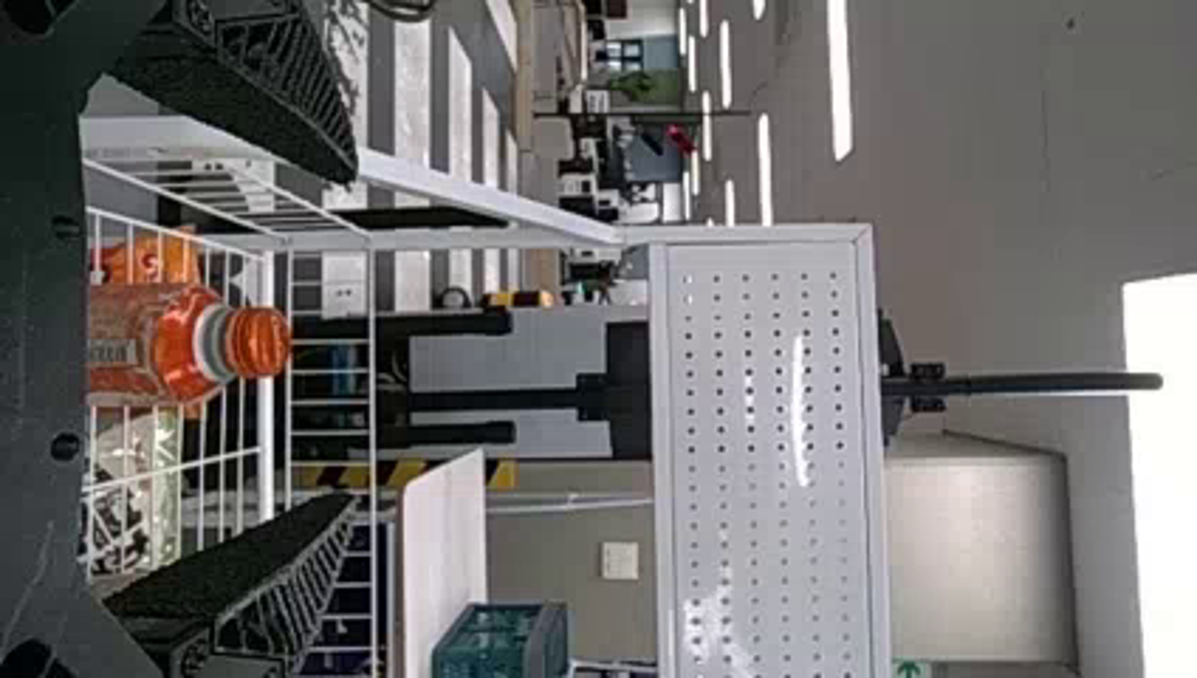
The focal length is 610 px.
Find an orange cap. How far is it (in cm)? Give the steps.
Location: (255, 337)
Opposite edges: (258, 309), (258, 377)
Size in pixels = 377 − 309 = 68 px
Actual size ≈ 3.5 cm
Distance from the camera = focal length × actual size ÷ size in pixels = 610 × 3.5 ÷ 68 = 31.4 cm
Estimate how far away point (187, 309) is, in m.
0.312
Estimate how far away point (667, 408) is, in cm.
51.8
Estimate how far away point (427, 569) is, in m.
1.275
